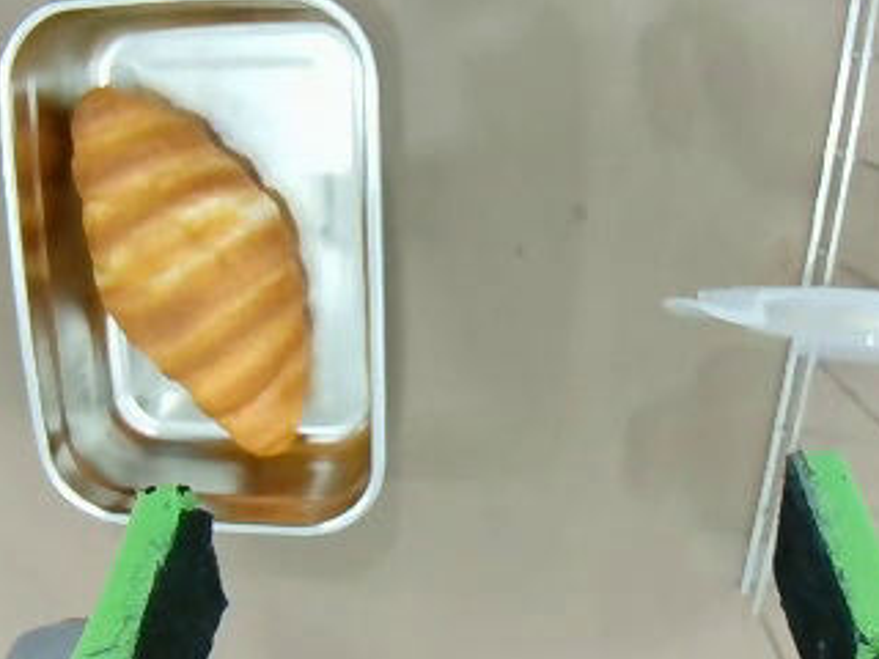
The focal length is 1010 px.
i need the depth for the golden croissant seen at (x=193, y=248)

12.9 in

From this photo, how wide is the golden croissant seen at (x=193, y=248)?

2.7 in

